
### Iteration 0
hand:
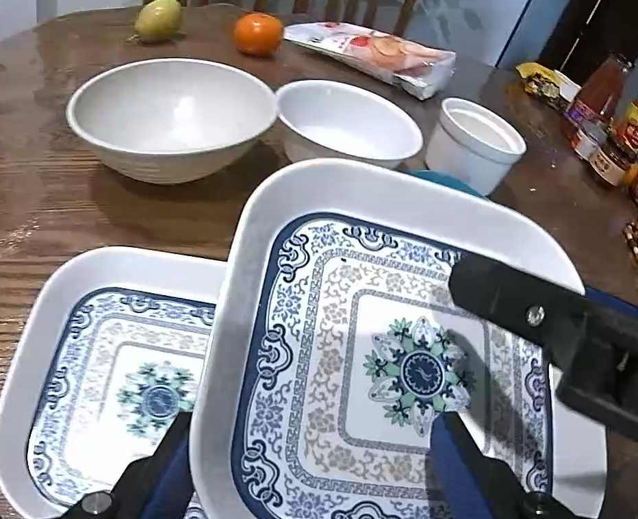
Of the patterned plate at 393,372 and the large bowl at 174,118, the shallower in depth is the patterned plate.
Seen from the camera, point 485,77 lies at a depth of 666 mm.

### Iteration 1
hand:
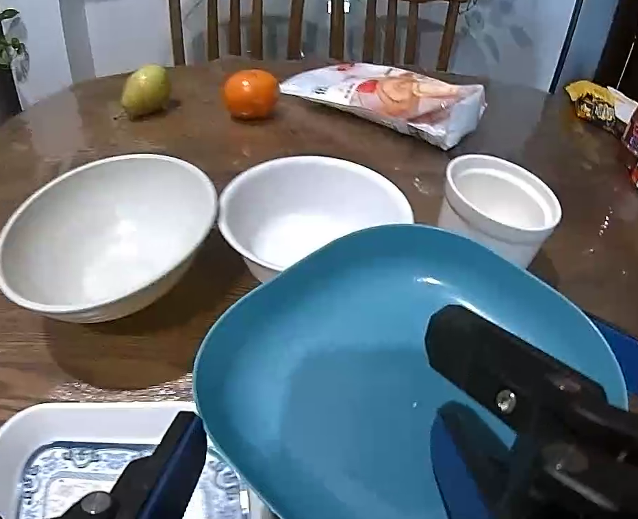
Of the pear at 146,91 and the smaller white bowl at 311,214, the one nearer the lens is the smaller white bowl.
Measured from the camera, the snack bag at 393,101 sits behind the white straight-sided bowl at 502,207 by 105 mm.
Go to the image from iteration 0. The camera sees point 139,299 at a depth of 207 mm.

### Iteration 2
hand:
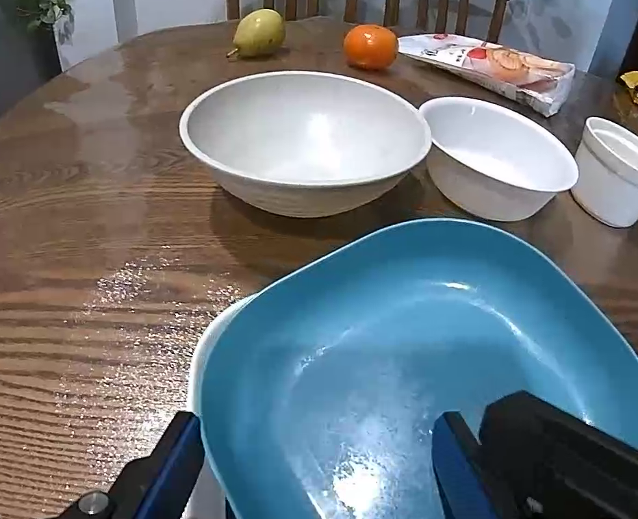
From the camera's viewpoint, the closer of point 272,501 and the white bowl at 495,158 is point 272,501.

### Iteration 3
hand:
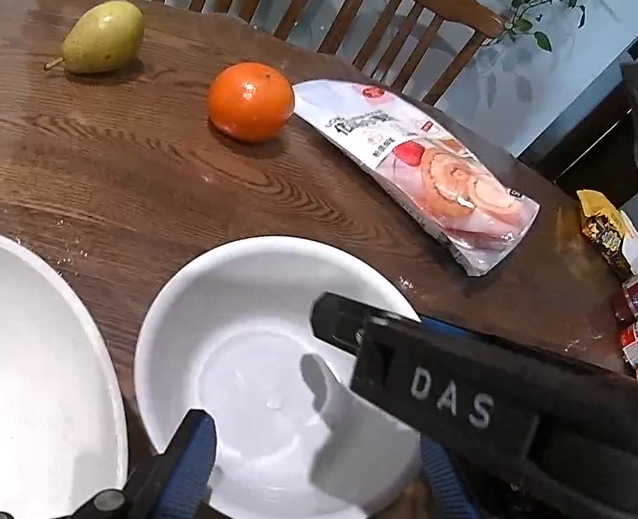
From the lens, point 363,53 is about 1019 mm away.
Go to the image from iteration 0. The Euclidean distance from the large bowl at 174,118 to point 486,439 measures 295 mm.

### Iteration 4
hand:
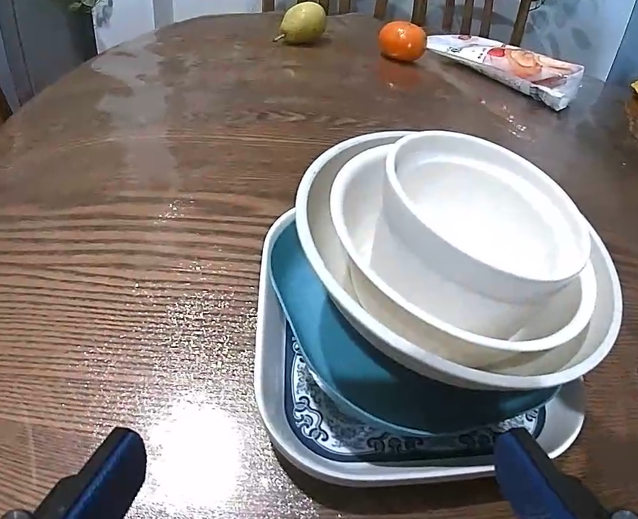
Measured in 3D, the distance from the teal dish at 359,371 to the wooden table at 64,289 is 169 mm.
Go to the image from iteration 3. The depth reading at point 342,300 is 150 mm.
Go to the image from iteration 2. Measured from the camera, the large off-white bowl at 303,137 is 278 mm away.
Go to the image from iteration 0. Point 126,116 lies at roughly 276 mm from the camera.
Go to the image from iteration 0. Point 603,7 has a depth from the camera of 2336 mm.
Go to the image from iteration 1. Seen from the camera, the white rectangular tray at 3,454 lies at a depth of 146 mm.
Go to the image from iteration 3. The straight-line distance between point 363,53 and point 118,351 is 1058 mm.
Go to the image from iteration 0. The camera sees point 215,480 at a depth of 97 mm.
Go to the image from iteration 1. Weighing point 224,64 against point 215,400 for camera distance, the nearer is point 215,400.
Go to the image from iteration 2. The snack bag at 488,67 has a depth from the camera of 405 mm.
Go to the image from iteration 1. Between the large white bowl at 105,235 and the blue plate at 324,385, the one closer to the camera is the blue plate.
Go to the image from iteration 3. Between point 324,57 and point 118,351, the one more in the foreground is point 118,351.
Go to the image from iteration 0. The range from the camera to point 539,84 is 663 mm.
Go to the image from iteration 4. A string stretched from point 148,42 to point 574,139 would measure 563 mm.
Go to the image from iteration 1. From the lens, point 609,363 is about 110 mm away.
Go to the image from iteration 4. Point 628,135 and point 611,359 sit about 441 mm from each other.
